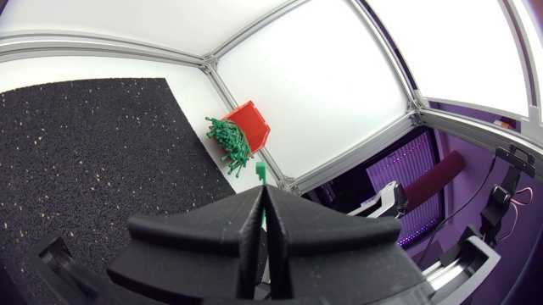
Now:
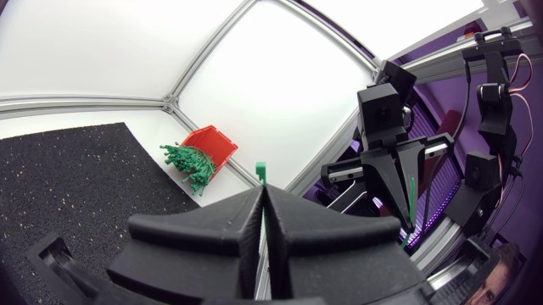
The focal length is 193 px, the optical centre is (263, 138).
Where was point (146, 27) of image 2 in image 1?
out of view
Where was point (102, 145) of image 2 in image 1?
[141, 104]
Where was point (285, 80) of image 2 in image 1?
[332, 78]
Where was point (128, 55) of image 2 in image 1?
[187, 7]
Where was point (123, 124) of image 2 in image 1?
[164, 80]
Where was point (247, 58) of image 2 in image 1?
[301, 44]
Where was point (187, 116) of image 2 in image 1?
[223, 81]
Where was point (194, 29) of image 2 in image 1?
out of view
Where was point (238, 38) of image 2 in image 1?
[298, 21]
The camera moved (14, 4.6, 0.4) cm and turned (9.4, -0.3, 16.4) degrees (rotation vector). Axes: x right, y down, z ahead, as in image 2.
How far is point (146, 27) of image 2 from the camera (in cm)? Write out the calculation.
In image 1: out of view, so can't triangulate
Estimated depth ≈ 45.3 cm
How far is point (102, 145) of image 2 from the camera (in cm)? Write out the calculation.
In image 1: (141, 104)
Lens distortion: too large to triangulate
Estimated depth ≈ 36.5 cm
